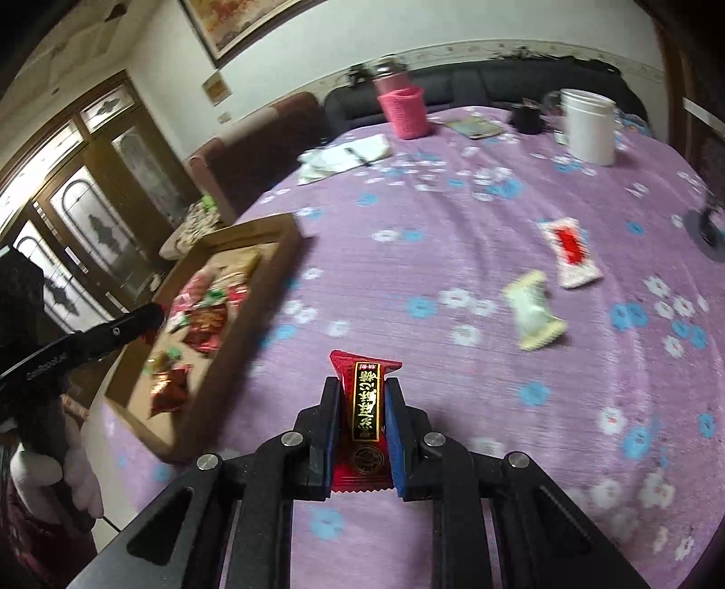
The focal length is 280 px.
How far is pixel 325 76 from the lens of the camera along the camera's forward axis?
1356 mm

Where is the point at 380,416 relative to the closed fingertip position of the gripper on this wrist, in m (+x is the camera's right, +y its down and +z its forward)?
(0.008, 0.006, -0.021)

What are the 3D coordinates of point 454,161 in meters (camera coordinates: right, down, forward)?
(0.145, -0.227, 0.356)

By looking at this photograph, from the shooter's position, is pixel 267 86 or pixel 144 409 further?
pixel 267 86

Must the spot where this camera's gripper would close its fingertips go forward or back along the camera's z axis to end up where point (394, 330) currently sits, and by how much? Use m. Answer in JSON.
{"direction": "forward", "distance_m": 0.084}

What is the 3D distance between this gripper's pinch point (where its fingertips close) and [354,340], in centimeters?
9.2

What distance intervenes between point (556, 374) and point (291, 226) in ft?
0.999

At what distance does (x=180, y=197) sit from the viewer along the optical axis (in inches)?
103.60

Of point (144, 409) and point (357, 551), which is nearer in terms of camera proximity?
point (357, 551)

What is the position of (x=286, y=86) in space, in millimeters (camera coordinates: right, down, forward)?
(-532, -1663, 1491)

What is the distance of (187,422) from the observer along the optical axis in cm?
18.1

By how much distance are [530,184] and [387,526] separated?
335mm

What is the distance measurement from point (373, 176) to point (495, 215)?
0.228 m

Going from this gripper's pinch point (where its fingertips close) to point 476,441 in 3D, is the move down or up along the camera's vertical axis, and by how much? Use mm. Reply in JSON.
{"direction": "down", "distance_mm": 39}

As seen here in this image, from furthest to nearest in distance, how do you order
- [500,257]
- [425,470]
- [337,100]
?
[337,100], [500,257], [425,470]

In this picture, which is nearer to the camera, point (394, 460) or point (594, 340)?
point (394, 460)

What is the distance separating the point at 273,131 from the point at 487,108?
1299 mm

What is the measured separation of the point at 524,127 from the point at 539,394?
0.485 m

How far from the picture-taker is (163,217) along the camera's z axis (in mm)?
2491

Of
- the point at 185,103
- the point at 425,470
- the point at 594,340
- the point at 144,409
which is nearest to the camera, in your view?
the point at 425,470

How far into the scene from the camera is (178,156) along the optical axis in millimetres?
2427

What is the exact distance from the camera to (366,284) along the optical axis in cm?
25.6

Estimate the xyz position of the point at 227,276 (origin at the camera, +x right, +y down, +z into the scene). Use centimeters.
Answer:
(-15.2, -4.1, 29.6)

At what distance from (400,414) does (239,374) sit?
195mm

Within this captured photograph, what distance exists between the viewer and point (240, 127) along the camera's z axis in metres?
1.155

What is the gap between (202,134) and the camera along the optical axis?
84.05 inches

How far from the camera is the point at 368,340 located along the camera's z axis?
21.5cm
